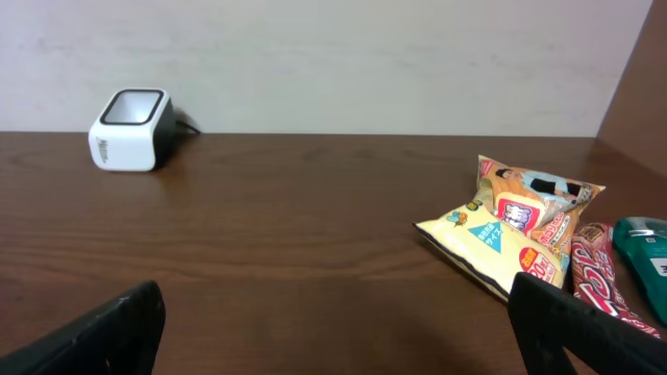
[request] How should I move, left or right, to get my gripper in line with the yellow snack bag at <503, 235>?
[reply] I'm going with right.
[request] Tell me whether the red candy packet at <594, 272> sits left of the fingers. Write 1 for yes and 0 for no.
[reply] 0
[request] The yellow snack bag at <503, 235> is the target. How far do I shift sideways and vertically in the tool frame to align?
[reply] Shift 15.8 centimeters right and 9.9 centimeters down.
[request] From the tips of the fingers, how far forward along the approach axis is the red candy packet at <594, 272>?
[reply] 18.3 centimeters from the fingertips.
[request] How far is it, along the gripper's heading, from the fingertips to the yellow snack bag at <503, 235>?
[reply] 19.2 centimeters more.
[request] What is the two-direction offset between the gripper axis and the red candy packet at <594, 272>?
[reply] Move 24.7 centimeters right and 13.4 centimeters down.
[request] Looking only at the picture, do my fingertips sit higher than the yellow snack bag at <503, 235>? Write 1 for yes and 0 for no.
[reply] 0.
